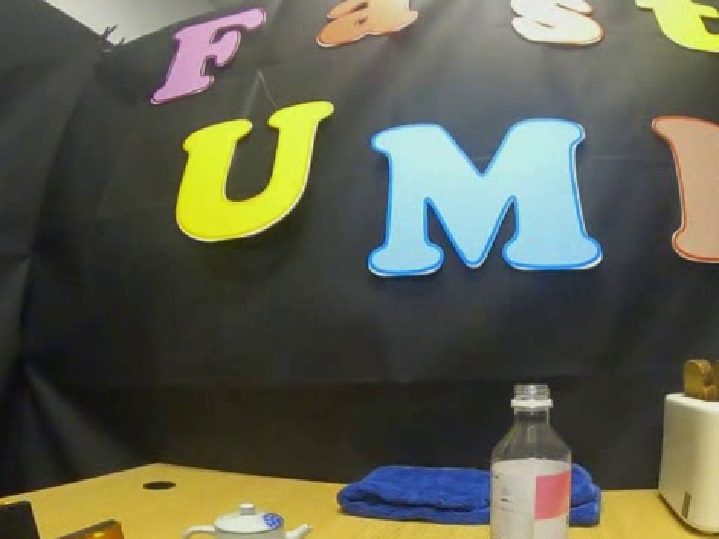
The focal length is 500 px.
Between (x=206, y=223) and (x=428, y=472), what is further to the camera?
(x=206, y=223)

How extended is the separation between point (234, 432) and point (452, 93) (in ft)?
2.626

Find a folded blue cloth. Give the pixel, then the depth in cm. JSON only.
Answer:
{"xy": [467, 495], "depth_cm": 51.8}

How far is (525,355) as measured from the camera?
0.670m

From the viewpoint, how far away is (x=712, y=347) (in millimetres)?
597

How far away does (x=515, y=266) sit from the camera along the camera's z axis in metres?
0.709

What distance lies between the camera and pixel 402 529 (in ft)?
1.576

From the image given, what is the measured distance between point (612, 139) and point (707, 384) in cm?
51.3

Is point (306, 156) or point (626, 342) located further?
point (306, 156)

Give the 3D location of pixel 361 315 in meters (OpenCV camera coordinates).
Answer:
(0.002, 0.081, 0.757)

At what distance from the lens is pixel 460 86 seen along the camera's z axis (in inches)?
33.88

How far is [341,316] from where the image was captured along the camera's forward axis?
766 millimetres

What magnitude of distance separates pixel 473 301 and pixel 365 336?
17.7cm

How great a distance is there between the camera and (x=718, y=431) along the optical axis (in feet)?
1.191

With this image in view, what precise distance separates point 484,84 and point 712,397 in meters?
0.724

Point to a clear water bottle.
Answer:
(530,507)

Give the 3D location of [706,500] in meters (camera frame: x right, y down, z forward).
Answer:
(0.356, 0.253, 0.350)

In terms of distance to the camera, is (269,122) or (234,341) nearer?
(234,341)

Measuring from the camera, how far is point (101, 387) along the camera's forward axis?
2.687ft
